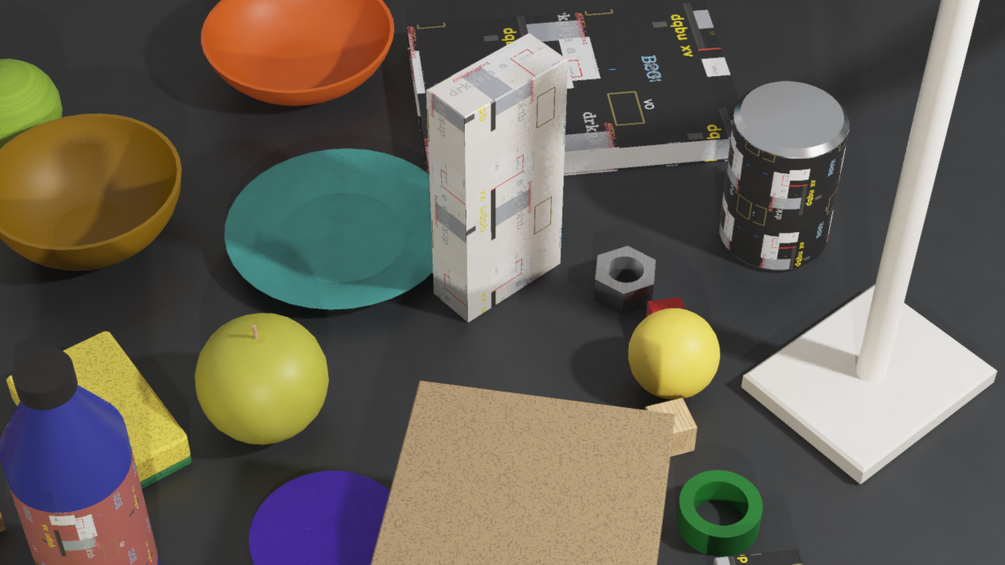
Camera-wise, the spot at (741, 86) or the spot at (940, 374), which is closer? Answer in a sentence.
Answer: For the spot at (741, 86) versus the spot at (940, 374), closer to the camera is the spot at (940, 374).
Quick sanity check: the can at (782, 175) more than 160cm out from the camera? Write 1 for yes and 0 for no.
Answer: 0
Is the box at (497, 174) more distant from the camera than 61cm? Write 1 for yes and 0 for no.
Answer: 1
